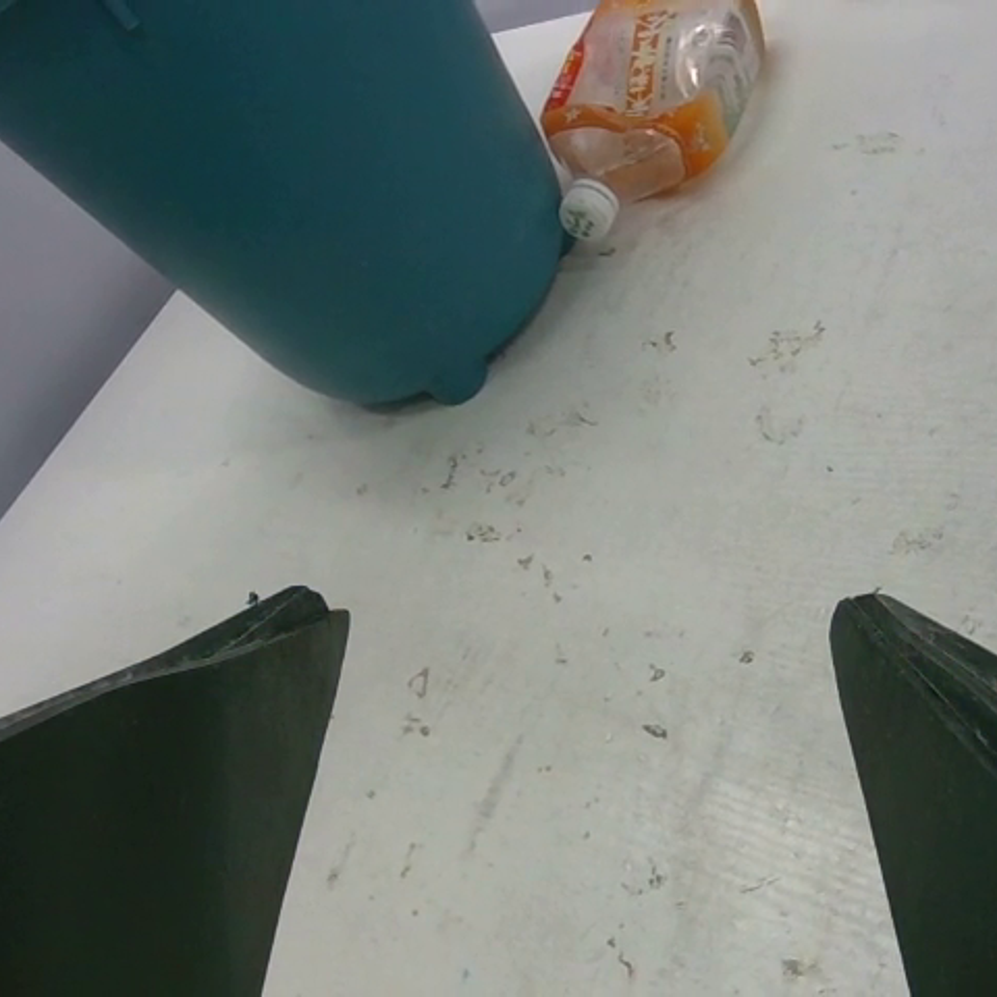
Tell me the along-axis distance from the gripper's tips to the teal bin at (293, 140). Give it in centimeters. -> ~27.3 cm
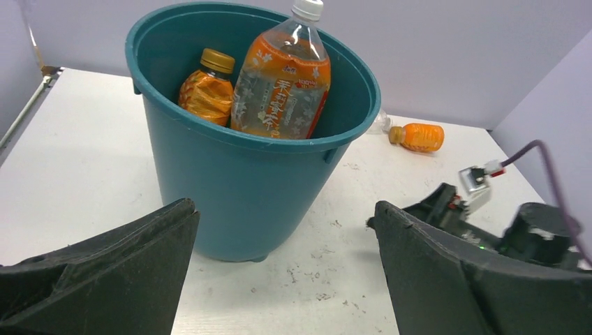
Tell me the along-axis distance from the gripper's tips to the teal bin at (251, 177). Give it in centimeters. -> ~7.7 cm
